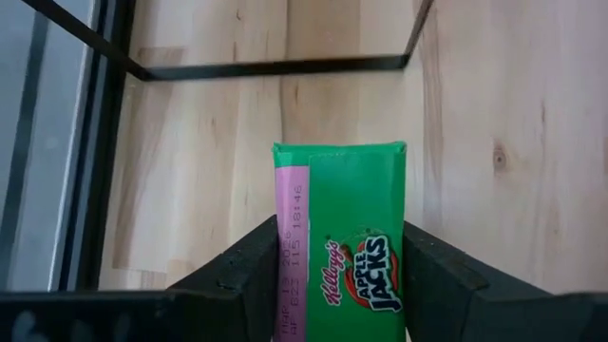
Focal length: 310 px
depth to the green cereal box at pixel <339, 237> ... 9 centimeters.
depth to the point at <562, 68> ... 20 centimeters.
distance from camera to the point at <139, 251> ... 22 centimeters.
